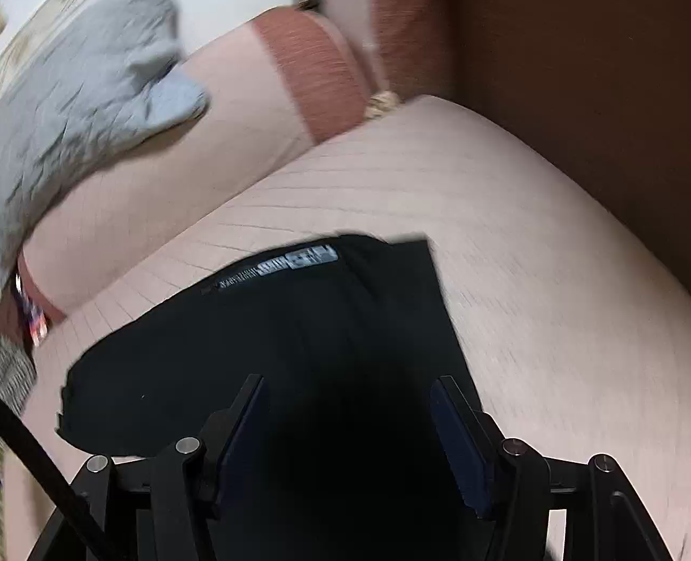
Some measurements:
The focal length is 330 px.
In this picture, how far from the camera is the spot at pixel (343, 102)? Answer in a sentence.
From where the picture was taken, the spot at pixel (343, 102) is about 424 mm away.
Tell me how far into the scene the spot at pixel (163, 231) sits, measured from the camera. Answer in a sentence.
Seen from the camera, the spot at pixel (163, 231) lies at a depth of 470 mm.
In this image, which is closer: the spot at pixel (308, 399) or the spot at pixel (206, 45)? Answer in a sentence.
Weighing the spot at pixel (308, 399) against the spot at pixel (206, 45) for camera distance, the nearer is the spot at pixel (308, 399).
